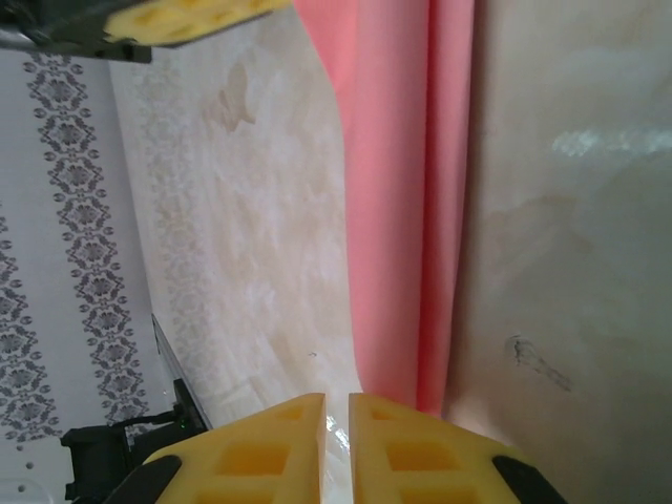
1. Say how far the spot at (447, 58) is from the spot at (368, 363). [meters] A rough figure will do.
Roughly 0.07 meters
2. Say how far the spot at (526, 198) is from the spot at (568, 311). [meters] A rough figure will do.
Roughly 0.02 meters
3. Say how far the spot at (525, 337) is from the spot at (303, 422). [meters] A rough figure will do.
Roughly 0.04 meters
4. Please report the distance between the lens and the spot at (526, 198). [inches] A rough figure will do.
Roughly 3 inches
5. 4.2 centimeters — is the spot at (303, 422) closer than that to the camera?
No
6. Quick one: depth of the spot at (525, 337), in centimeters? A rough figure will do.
Roughly 8 centimeters
